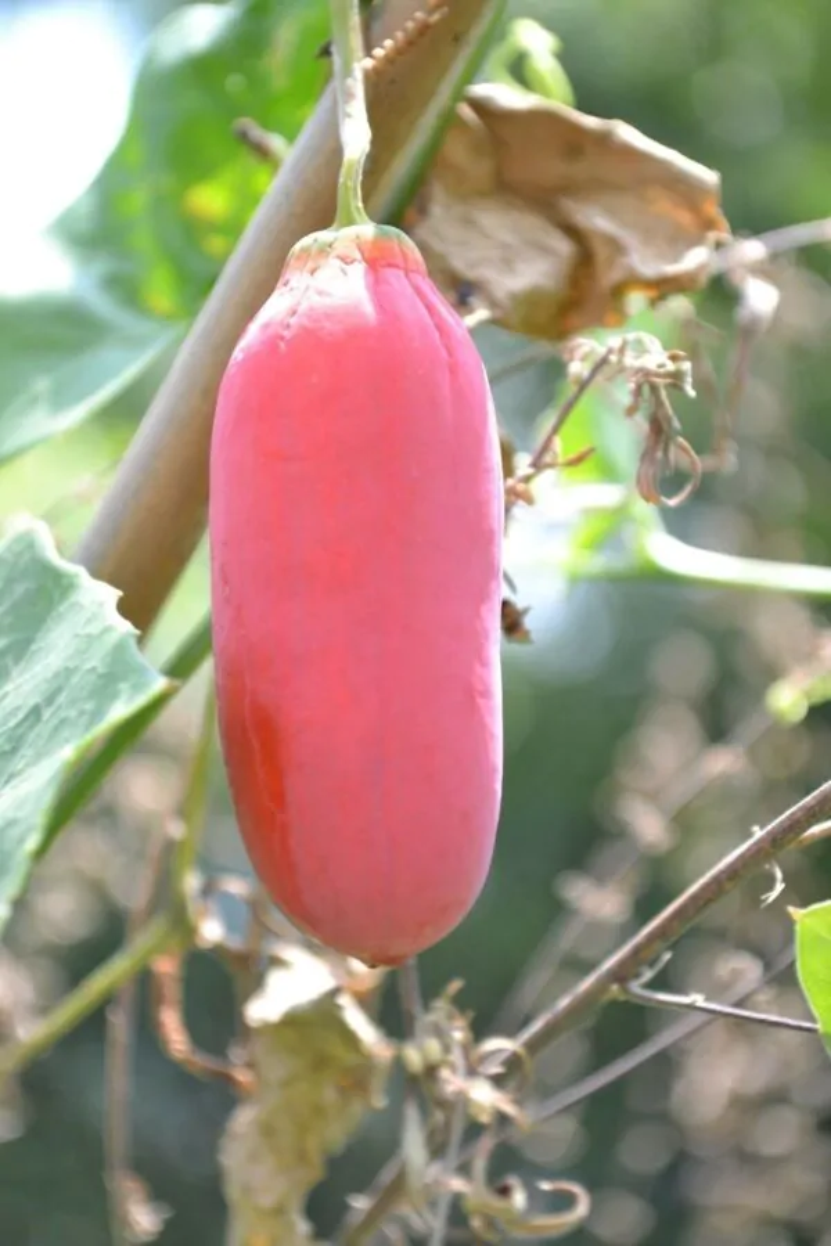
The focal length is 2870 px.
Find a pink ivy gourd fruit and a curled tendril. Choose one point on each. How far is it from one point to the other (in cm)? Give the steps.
Pink ivy gourd fruit: at (359, 597), depth ≈ 19.2 cm
Curled tendril: at (514, 1203), depth ≈ 23.5 cm
Offset in the image plane ≈ 5.1 cm
Depth offset = 23.5 - 19.2 = 4.3 cm
Total distance = √(offset in the image plane² + depth offset²) = √(5.1² + 4.3²) = 6.7 cm
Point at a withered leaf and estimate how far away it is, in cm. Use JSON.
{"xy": [561, 213], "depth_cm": 25.2}
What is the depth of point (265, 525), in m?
0.193
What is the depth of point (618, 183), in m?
0.251
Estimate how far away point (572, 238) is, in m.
0.252
